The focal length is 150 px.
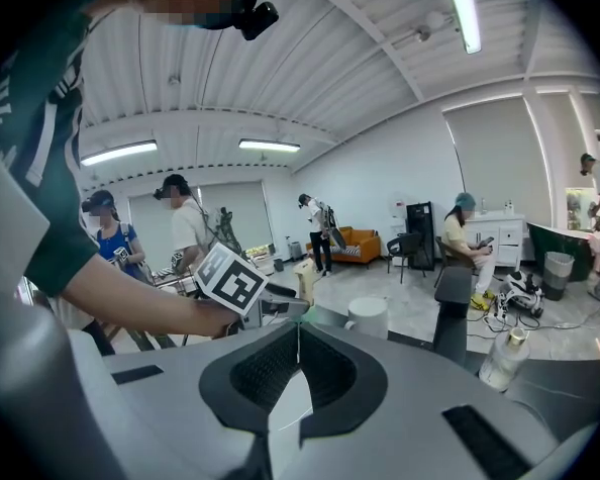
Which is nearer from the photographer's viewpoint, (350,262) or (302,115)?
(302,115)

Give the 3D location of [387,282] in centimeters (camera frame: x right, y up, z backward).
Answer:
(125.5, -60.4, -196.2)

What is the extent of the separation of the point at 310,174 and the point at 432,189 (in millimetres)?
2834

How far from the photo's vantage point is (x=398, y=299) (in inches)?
59.36

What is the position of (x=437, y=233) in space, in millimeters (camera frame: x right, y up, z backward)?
(2274, 120, -2008)

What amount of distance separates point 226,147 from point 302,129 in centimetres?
150.6

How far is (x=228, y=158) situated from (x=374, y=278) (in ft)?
12.450

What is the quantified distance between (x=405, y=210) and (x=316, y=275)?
6.347 feet

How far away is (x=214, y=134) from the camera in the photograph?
2.131 m

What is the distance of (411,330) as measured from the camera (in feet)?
3.324

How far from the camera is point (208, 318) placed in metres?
0.191

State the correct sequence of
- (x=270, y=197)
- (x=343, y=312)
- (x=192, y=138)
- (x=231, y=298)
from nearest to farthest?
(x=231, y=298) < (x=343, y=312) < (x=192, y=138) < (x=270, y=197)

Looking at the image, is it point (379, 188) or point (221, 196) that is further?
point (221, 196)

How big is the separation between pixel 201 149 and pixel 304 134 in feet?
6.429

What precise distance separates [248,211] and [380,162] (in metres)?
3.210

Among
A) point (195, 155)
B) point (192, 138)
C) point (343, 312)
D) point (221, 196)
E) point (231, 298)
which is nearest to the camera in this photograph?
point (231, 298)

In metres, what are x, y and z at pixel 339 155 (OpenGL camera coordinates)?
(0.880, 1.896, -3.107)

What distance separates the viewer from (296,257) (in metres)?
4.114

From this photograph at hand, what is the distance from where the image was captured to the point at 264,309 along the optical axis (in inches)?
8.76

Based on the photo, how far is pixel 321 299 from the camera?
1.927 meters

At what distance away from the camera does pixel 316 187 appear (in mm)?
3823

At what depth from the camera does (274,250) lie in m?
4.142

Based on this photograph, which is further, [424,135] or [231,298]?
[424,135]
